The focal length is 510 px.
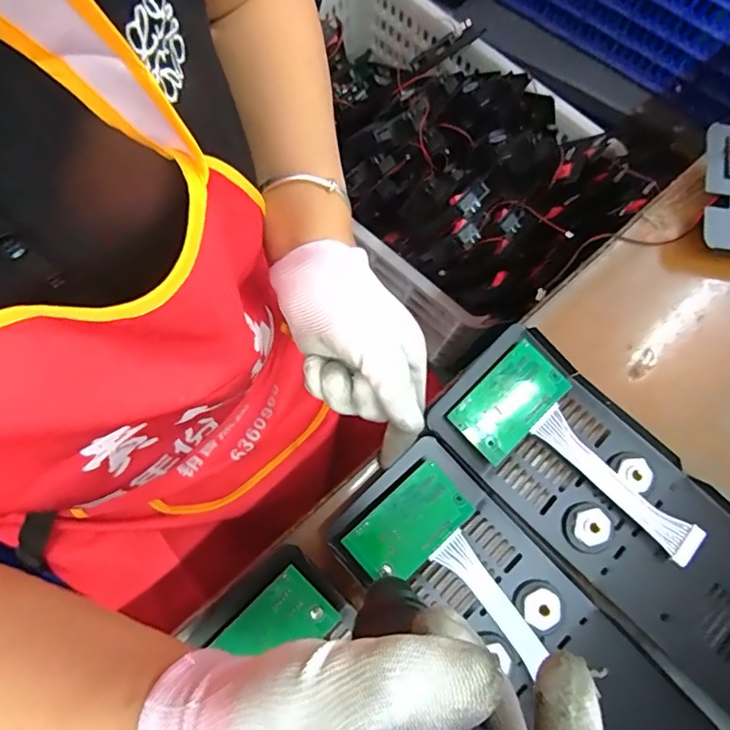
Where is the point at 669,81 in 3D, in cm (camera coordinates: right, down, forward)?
(63.8, -59.5, 107.1)

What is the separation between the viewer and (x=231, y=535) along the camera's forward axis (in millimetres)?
483

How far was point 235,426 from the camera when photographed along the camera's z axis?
47.4 centimetres

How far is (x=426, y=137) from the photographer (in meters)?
0.803

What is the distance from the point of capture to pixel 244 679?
0.161 metres

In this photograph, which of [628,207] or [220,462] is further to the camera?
[628,207]

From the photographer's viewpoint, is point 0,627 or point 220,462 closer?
point 0,627

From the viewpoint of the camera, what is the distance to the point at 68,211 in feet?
0.651

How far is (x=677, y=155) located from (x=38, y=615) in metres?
1.257

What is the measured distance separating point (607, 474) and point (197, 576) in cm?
35.8

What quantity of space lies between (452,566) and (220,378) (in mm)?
180

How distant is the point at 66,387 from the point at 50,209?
76mm

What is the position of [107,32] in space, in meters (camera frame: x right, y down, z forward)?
(-0.077, -0.100, 0.153)

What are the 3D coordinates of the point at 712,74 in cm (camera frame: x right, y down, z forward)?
(68.8, -57.4, 101.0)

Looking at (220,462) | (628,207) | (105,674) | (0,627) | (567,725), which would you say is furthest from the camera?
(628,207)

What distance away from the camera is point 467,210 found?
2.330 ft

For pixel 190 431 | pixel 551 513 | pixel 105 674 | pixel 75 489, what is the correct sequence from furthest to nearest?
1. pixel 190 431
2. pixel 551 513
3. pixel 75 489
4. pixel 105 674

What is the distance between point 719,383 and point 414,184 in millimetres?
581

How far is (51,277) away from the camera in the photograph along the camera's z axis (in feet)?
0.692

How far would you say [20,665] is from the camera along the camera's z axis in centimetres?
20.2

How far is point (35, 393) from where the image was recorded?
21.6 cm

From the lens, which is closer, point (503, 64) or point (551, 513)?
point (551, 513)

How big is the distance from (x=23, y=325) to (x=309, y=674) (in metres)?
0.166
